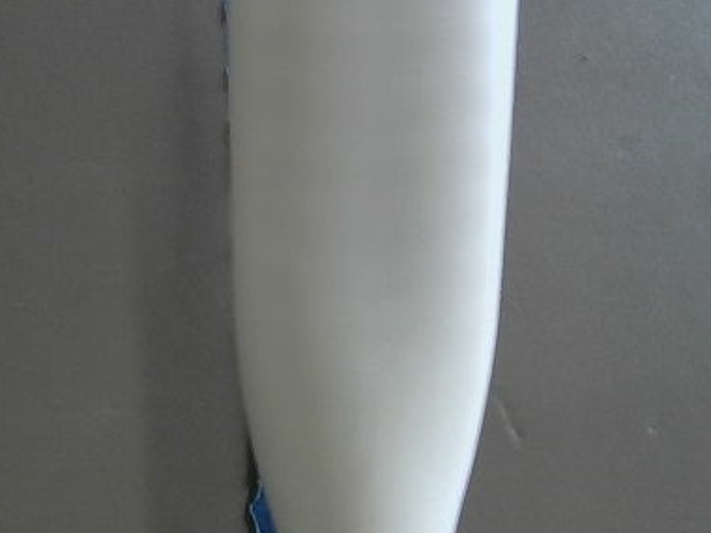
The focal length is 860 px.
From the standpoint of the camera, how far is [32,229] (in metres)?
0.24

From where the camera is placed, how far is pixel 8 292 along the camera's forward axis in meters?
0.24

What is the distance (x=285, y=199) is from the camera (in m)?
0.10

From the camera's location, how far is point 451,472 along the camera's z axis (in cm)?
11.0

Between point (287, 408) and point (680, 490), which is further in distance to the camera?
point (680, 490)

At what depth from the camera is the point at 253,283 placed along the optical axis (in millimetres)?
108

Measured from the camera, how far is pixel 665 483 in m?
0.28

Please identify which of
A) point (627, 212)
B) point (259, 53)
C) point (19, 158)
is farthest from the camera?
point (627, 212)

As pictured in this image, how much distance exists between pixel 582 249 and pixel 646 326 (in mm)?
32

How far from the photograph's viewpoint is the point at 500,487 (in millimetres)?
274

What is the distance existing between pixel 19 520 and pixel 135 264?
8.3 centimetres

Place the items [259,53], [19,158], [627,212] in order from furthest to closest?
1. [627,212]
2. [19,158]
3. [259,53]

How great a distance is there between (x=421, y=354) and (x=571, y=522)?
0.20m

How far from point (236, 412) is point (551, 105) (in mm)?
132

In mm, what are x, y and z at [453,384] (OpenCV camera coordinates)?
(12, 14, 108)

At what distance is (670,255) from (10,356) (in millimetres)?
202

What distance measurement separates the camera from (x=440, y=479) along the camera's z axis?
10.8 centimetres

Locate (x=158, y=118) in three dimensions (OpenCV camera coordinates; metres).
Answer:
(-0.057, -0.042, 0.244)

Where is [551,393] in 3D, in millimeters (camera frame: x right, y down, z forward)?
(60, 39, 274)

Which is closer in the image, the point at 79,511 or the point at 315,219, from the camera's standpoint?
the point at 315,219

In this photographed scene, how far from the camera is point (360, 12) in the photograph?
10.1cm

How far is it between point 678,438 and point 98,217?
0.19m

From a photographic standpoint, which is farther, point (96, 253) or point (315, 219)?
point (96, 253)
